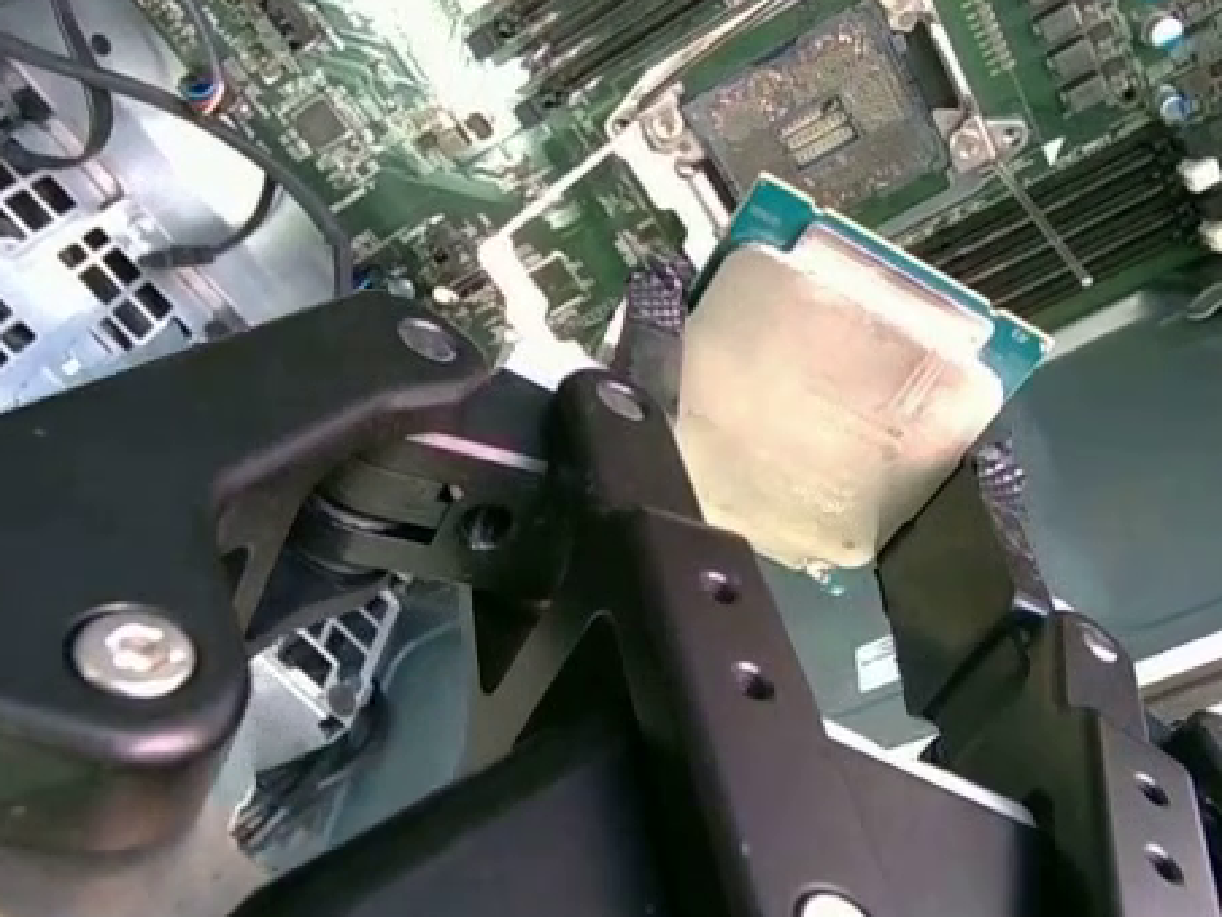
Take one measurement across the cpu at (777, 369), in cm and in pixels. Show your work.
True size ~ 4.2 cm
Opposite edges: (686, 316), (947, 468)
Size in pixels = sqrt((947 - 686)**2 + (468 - 316)**2) = 302 px
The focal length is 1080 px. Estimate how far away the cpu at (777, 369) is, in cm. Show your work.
Depth = focal length * true size / size in pixels = 1080 * 4.2 / 302 = 15.0 cm
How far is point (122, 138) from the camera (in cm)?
32.0
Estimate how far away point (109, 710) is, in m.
0.06
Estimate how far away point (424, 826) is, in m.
0.06
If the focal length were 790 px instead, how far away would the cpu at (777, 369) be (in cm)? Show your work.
Depth = focal length * true size / size in pixels = 790 * 4.2 / 302 = 11.0 cm
